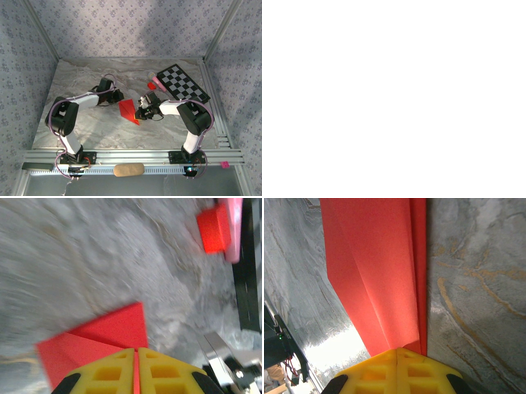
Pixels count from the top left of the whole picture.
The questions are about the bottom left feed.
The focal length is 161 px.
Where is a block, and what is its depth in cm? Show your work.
Position in the image: (212, 229)
Opposite edges: (210, 208), (219, 252)
Apparent span = √((219 - 210)² + (252 - 208)²) = 45 px
Actual span ≈ 6.3 cm
Depth = focal length × actual span / apparent span = 161 × 6.3 / 45 = 22.5 cm
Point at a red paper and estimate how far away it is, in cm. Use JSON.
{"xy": [114, 328], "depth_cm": 14.7}
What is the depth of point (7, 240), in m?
0.09
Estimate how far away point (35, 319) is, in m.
0.11
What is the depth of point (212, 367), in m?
0.15
